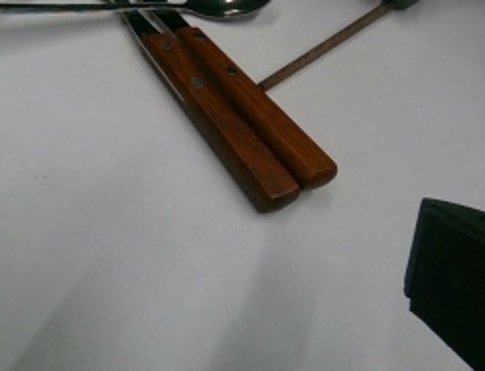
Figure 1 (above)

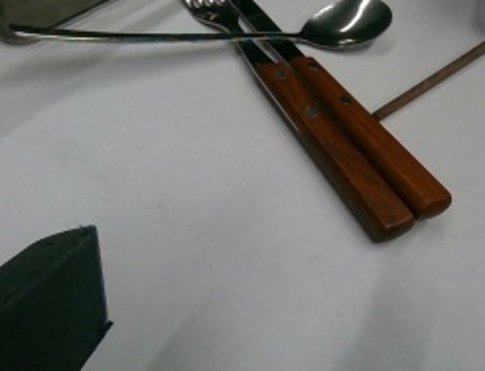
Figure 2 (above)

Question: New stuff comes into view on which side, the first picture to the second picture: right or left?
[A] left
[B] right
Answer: A

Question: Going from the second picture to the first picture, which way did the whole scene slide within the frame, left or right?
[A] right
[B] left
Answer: B

